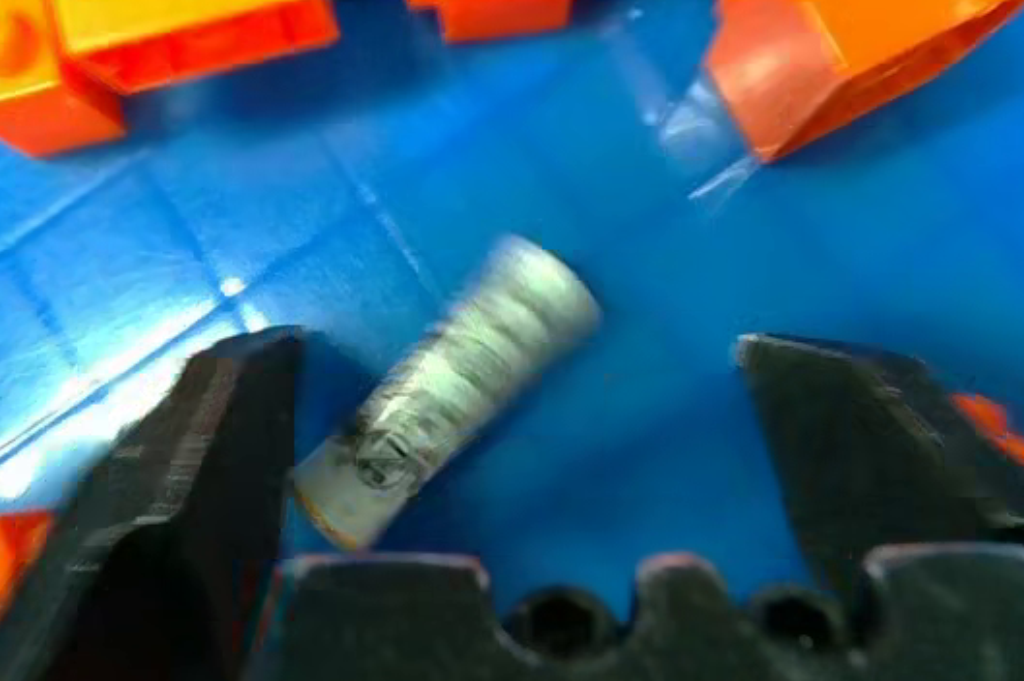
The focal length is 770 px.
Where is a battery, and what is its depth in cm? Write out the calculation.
Pixel: (529, 308)
Opposite edges: (313, 520), (565, 268)
Apparent size = sqrt((565 - 313)^2 + (520 - 268)^2) = 356 px
Physical size: about 4.7 cm
Depth = focal length * physical size / apparent size = 770 * 4.7 / 356 = 10.2 cm
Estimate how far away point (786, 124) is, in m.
0.099
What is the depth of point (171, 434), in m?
0.071
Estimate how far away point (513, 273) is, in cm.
10.4
